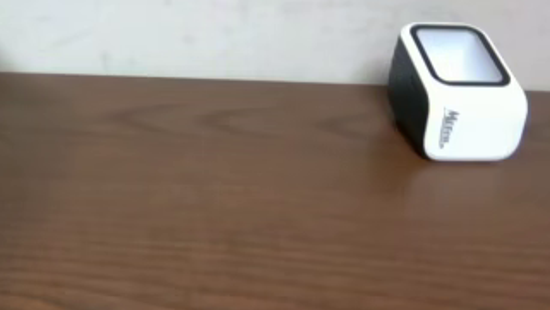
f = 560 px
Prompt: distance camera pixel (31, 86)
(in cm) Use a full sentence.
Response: The image puts pixel (31, 86) at a depth of 54.9 cm.

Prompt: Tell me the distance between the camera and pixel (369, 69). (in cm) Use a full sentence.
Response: From the viewpoint of this photo, pixel (369, 69) is 64.4 cm away.

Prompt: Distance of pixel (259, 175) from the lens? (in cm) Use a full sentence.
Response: The image puts pixel (259, 175) at a depth of 45.6 cm.

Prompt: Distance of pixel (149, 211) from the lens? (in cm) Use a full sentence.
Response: Looking through the camera, pixel (149, 211) is about 39.6 cm away.

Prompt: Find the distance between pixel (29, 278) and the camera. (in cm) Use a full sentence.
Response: The estimated depth of pixel (29, 278) from the camera is 32.1 cm.

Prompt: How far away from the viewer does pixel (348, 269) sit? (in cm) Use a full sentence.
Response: From the lens, pixel (348, 269) is about 37.3 cm away.

